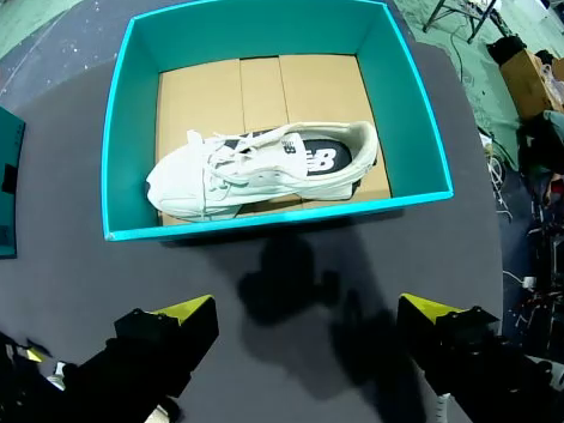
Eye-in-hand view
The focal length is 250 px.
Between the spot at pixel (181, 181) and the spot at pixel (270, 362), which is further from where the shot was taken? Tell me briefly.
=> Farther: the spot at pixel (270, 362)
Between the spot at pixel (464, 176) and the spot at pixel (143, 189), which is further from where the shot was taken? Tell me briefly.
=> Farther: the spot at pixel (464, 176)
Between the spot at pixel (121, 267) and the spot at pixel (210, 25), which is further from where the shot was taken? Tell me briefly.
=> Farther: the spot at pixel (121, 267)
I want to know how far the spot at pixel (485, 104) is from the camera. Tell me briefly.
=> Roughly 129.9 cm.
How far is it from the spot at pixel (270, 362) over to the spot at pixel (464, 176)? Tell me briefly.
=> Roughly 47.5 cm in a straight line.
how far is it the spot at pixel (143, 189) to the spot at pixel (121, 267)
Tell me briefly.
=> Roughly 13.6 cm in a straight line.
